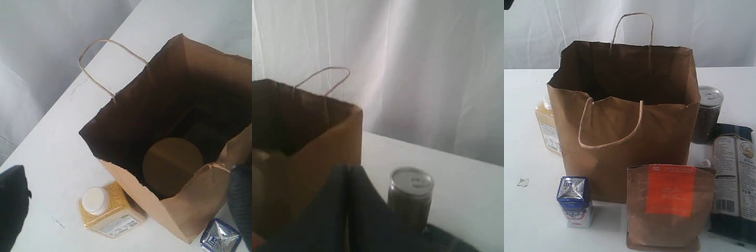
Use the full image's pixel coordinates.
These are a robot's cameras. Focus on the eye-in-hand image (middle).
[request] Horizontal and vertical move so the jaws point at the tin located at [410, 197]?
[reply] 0.102 m right and 0.200 m down
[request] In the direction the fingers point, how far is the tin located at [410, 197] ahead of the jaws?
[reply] 0.243 m
